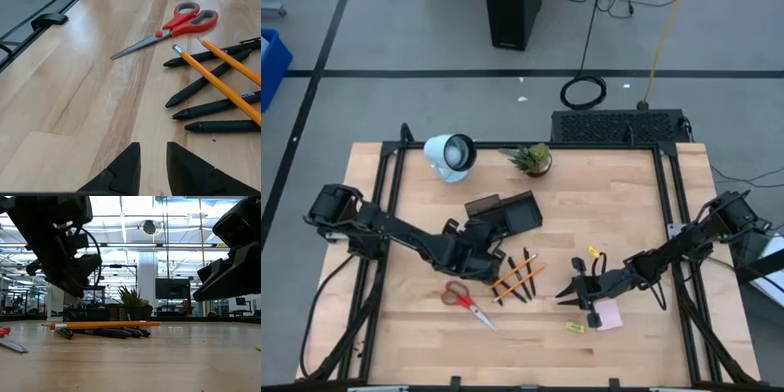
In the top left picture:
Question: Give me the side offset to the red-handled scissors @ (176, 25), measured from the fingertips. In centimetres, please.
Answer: Right 5.3 centimetres

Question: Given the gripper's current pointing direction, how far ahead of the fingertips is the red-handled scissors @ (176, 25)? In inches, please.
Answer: ~9.1 inches

